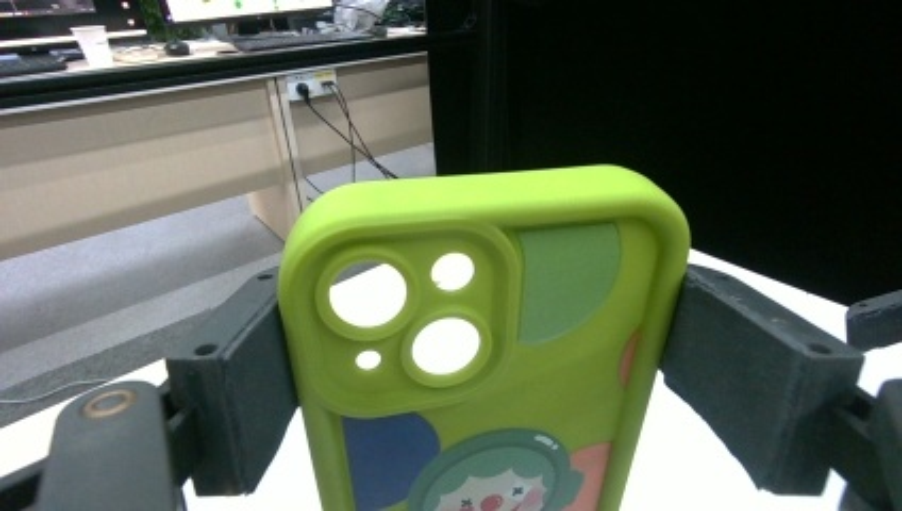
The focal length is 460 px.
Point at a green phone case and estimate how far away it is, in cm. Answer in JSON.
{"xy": [483, 352], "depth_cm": 8.8}
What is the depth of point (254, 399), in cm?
7.3
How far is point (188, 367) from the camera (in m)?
0.065
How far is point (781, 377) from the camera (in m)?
0.069
